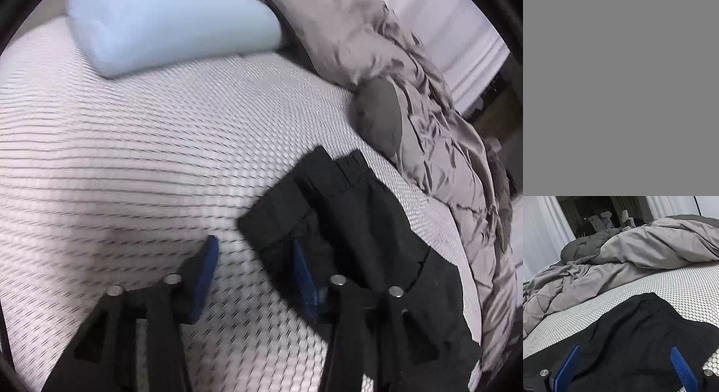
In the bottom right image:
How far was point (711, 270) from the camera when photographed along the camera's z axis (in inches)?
14.24

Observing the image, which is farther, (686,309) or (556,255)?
(556,255)

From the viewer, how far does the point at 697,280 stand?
13.80 inches

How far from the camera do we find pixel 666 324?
0.727 feet

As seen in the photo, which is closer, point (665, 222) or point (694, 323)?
point (694, 323)

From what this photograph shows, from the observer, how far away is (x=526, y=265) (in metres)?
1.50

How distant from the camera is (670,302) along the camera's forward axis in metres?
0.32

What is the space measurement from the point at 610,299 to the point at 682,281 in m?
0.27

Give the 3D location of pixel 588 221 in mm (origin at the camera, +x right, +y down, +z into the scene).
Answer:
(-974, -2210, 3284)

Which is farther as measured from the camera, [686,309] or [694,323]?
[686,309]

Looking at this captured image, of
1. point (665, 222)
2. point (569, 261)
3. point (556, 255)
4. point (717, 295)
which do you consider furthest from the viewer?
point (556, 255)

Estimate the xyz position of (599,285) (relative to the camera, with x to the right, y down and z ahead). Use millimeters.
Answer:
(-96, -39, 563)

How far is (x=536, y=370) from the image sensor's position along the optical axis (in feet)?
0.83

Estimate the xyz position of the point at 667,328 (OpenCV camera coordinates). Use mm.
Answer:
(84, 61, 213)

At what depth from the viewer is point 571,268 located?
67.3 centimetres

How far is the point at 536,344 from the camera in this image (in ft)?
1.40

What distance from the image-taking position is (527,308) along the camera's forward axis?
2.019ft

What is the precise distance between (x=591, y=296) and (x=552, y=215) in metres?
1.50

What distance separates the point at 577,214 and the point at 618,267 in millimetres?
3663

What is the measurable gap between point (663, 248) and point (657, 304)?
0.28m

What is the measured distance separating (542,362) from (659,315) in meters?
0.36

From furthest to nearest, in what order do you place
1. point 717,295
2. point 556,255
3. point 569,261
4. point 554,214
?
point 556,255
point 554,214
point 569,261
point 717,295

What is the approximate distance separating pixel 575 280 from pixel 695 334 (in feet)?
1.93
